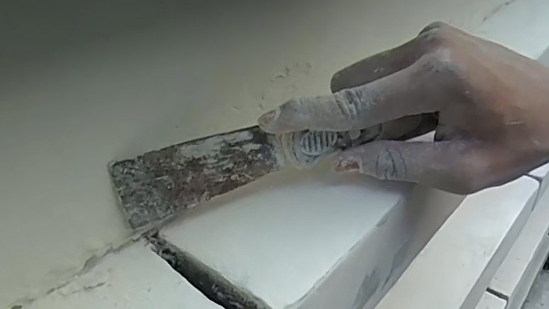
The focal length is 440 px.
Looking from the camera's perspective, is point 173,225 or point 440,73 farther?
point 173,225

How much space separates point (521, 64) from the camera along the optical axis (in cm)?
22.8

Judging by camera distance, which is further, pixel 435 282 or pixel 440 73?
pixel 435 282

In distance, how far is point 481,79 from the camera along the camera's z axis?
0.206 meters

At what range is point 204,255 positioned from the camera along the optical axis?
21.1 cm

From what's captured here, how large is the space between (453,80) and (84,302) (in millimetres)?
194

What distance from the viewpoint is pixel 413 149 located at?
0.226 metres

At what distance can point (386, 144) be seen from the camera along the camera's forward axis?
229 millimetres

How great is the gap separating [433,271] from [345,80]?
39.8 cm

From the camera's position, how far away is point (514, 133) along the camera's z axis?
21.1 cm

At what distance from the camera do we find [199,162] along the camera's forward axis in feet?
0.708

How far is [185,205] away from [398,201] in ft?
0.368

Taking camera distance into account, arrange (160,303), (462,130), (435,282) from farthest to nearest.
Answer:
1. (435,282)
2. (462,130)
3. (160,303)

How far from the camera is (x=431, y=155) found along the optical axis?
0.222 metres

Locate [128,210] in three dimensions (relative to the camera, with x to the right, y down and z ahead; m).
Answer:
(-0.070, 0.027, 0.208)

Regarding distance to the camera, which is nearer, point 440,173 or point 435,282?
point 440,173

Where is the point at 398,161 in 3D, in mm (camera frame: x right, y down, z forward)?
(64, 3, 225)

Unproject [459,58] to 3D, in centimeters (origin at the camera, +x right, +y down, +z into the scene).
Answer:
(8.8, -4.6, 20.7)

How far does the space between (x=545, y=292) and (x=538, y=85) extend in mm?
1984

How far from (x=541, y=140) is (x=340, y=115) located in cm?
10.2

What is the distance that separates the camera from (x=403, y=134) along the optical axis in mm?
240

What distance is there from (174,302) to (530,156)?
0.184 m

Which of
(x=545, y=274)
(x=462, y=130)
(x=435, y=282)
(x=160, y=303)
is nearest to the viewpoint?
(x=160, y=303)
